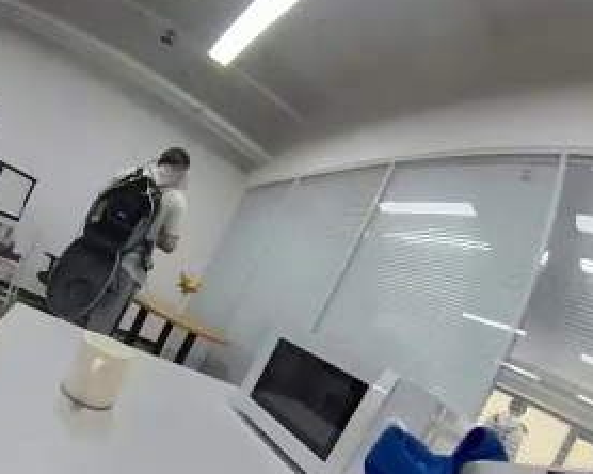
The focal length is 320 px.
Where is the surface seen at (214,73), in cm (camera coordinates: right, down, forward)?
(-82.4, -188.0, 364.1)

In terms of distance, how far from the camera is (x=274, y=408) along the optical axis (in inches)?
24.20

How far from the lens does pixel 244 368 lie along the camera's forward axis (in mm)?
2204

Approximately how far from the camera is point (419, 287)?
170.6 centimetres

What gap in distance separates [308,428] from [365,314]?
1.330 m

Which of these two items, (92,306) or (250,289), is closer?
(92,306)

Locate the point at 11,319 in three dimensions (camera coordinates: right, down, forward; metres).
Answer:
(-0.552, 0.122, 0.462)

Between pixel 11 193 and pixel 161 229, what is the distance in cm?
190.7

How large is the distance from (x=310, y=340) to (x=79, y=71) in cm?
395.6

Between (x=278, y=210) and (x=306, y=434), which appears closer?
(x=306, y=434)

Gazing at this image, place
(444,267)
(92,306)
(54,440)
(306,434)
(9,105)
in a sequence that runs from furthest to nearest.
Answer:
(9,105) > (444,267) > (92,306) > (306,434) > (54,440)

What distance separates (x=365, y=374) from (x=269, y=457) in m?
0.241

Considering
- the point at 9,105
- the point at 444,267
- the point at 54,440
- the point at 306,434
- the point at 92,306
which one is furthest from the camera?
the point at 9,105

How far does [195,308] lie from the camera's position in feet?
10.974

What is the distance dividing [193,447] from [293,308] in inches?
73.88

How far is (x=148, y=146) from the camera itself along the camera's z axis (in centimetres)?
352.7

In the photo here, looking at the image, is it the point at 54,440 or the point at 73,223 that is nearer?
the point at 54,440

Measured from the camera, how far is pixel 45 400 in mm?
288

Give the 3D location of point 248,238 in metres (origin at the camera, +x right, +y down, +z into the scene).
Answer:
(-0.486, 0.002, 3.388)

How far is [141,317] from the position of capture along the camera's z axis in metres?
1.963

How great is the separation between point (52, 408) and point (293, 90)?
3.938m

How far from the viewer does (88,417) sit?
0.311 m

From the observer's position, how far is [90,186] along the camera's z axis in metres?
3.086
